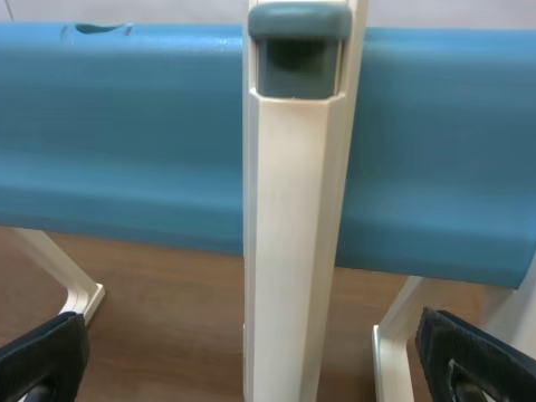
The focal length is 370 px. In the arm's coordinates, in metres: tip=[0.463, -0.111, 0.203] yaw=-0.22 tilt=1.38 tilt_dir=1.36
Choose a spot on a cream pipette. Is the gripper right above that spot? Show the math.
Cream pipette: pixel (296, 223)
Going straight down, the gripper lands at: (256, 348)
Gap right in the picture ≈ 0.011 m
Gap up in the picture ≈ 0.012 m
Picture right, in the arm's axes = (cos(yaw), sin(yaw)) = (cos(-0.22), sin(-0.22)) = (0.976, -0.218)
Picture up, in the arm's axes = (-sin(yaw), cos(yaw)) = (0.218, 0.976)
Move = gap right · picture right + gap up · picture up = 0.011 · (0.976, -0.218) + 0.012 · (0.218, 0.976) = (0.013, 0.009) m
Target = tip + move = (0.463, -0.111) + (0.013, 0.009) = (0.476, -0.102) m
Length of the move = √(0.013² + 0.009²) = 0.016 m
Lined up (within 0.02 m)? 0.016 < 0.02, so yes
